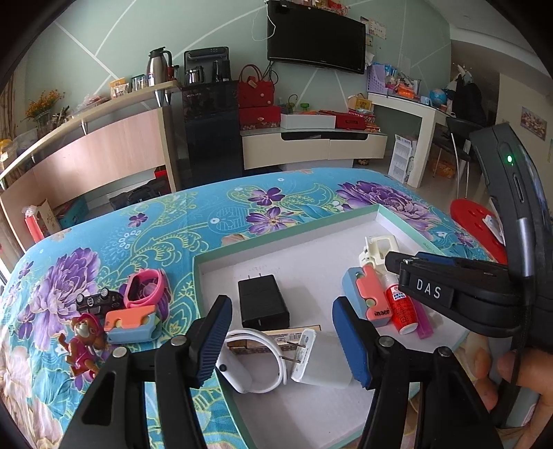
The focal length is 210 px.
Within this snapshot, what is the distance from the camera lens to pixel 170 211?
34.3 centimetres

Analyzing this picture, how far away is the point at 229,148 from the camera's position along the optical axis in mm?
1157

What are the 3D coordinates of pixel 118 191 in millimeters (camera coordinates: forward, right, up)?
(1250, -1246, 400)

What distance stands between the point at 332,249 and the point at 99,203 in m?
1.82

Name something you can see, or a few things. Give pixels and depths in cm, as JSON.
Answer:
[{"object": "white charger", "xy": [320, 363], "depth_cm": 13.4}]

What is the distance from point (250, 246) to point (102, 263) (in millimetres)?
246

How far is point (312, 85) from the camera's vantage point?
1400mm

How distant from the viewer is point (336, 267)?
0.25 meters

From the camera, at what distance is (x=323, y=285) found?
0.23 meters

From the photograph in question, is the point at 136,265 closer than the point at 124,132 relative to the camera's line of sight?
Yes

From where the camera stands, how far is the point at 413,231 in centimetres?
26.6

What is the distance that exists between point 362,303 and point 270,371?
4.16 inches

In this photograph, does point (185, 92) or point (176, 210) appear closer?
point (176, 210)

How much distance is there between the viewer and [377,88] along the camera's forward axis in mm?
1442

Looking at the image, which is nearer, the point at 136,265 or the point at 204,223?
the point at 136,265

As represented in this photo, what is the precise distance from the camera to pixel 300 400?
0.14m

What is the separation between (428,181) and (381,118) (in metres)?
0.80

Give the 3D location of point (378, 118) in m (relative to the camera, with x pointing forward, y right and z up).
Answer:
(1.694, 0.976, 1.248)
